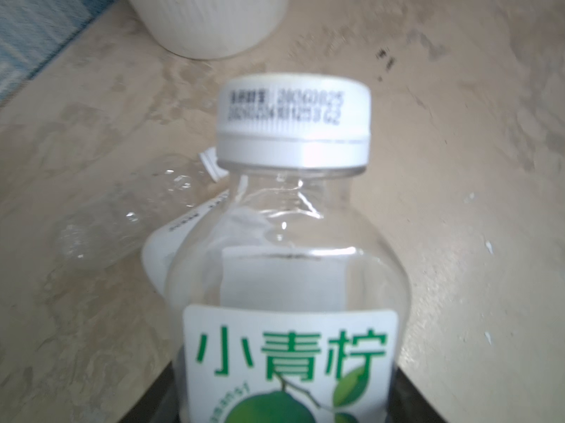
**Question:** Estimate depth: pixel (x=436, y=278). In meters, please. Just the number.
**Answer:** 0.229

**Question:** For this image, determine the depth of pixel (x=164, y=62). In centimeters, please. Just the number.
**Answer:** 30.6

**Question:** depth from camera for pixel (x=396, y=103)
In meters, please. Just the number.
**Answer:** 0.273

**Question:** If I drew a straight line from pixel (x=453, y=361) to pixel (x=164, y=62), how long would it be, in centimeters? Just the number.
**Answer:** 44.4

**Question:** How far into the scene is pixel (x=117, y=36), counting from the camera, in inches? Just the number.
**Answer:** 12.7

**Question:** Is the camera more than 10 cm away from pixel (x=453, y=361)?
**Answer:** yep

